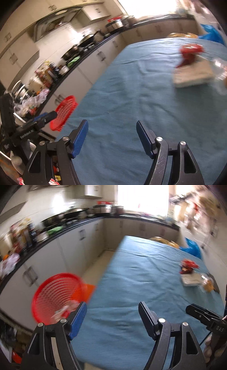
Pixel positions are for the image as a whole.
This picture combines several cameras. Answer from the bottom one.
### Please report the distance between the lens and the blue cloth seen at x=134, y=284. Answer in cm. Digits only.
25.9

### What's the length of the vector from the yellowish pack seen at x=163, y=239 to the blue cloth seen at x=134, y=284 in cm? Digits only.
97.0

### Compared with pixel x=119, y=237, is the yellowish pack seen at x=163, y=239 farther from the camera? Yes or no?
No.

